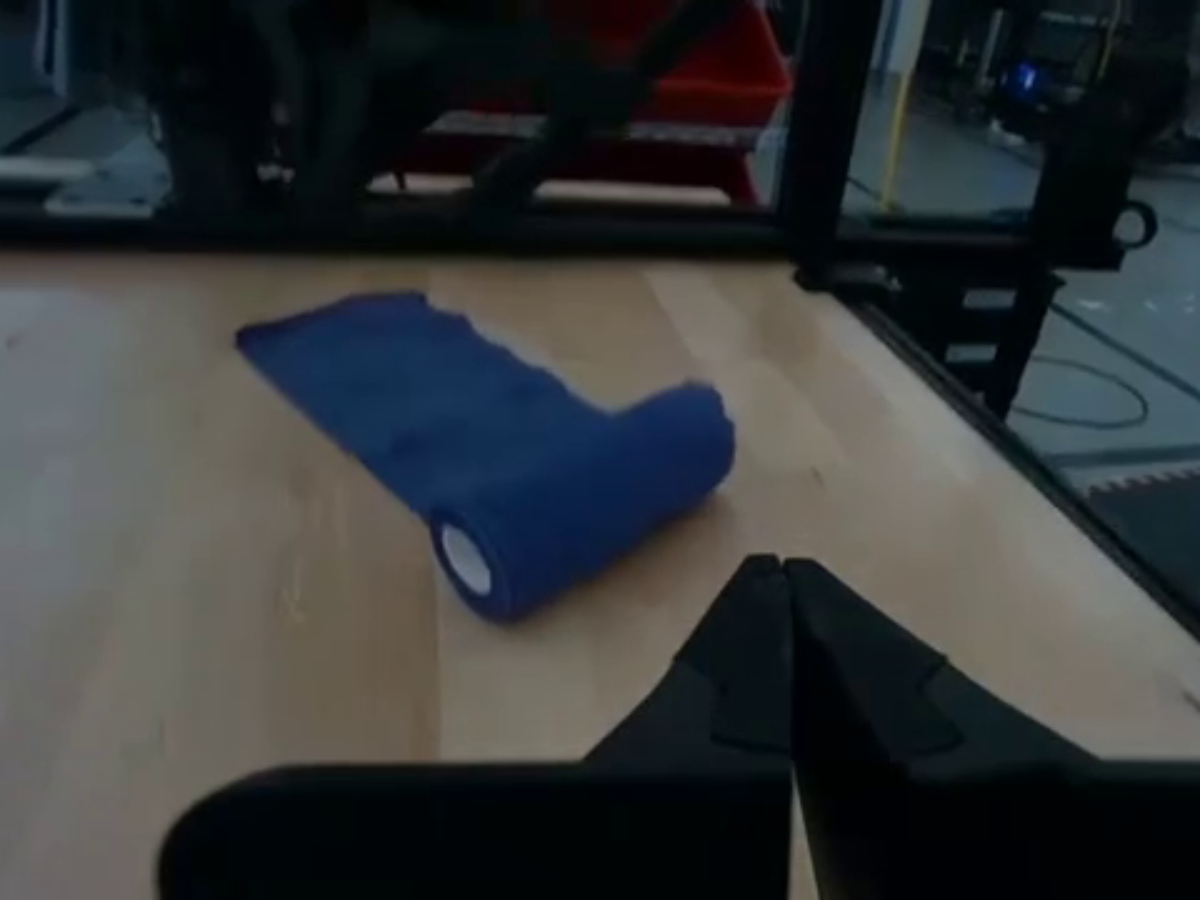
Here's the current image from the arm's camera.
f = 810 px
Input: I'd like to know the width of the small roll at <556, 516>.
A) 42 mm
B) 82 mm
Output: A
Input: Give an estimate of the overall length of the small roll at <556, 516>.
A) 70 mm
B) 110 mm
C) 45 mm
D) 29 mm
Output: B
